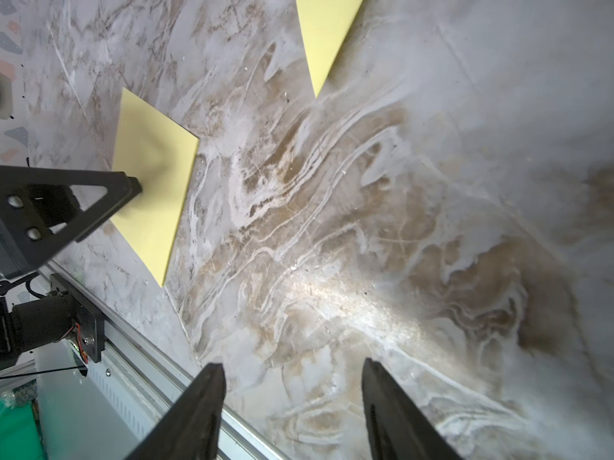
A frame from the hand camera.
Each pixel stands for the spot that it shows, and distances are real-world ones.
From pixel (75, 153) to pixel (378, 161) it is 0.430 m.
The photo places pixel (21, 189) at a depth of 0.154 m.
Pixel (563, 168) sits 0.101 m from the camera.
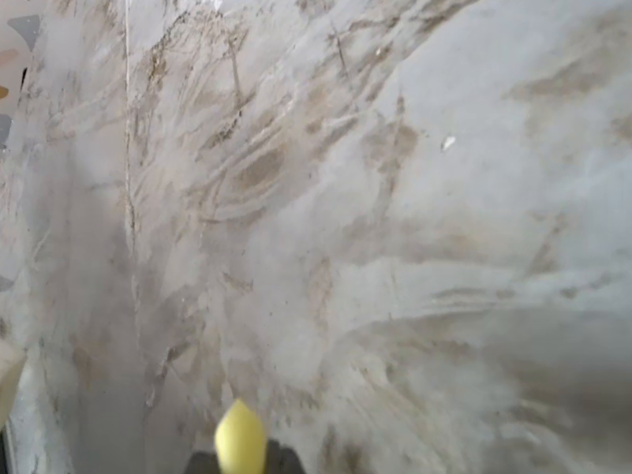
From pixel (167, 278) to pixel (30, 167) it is 0.282 m.
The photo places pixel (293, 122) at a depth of 0.171 m.
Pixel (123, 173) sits 0.268 m from the camera.
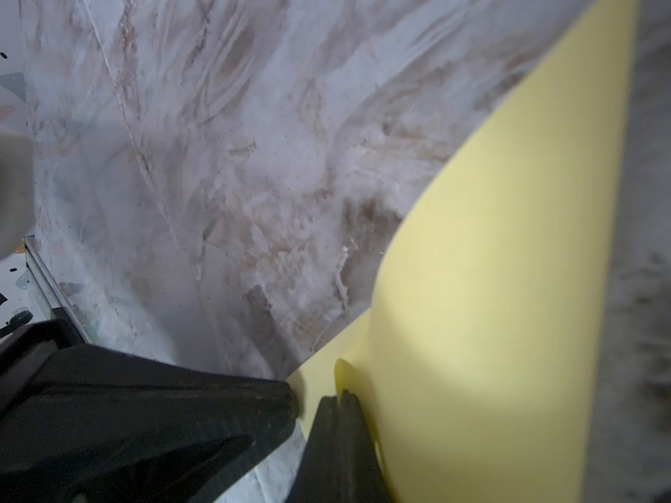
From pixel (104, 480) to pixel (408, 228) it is 0.118 m.
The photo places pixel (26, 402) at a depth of 0.080 m.
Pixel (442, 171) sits 0.073 m from the camera.
